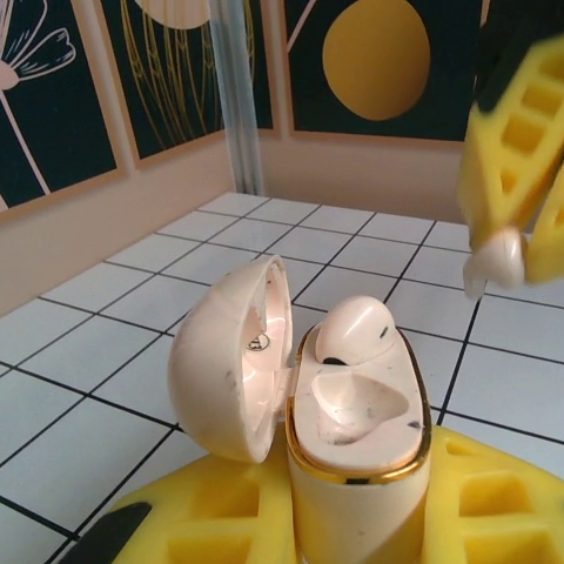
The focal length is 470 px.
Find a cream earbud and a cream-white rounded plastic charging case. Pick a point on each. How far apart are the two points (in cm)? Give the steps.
Cream earbud: pixel (358, 331), depth ≈ 8.6 cm
Cream-white rounded plastic charging case: pixel (358, 425), depth ≈ 7.3 cm
Gap across the image ≈ 1.3 cm
Depth gap = 8.6 − 7.3 = 1.3 cm
Total distance = √(gap across the image² + depth gap²) = √(1.3² + 1.3²) = 1.8 cm
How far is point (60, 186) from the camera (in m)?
0.568
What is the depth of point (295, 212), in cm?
78.1
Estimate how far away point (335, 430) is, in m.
0.070
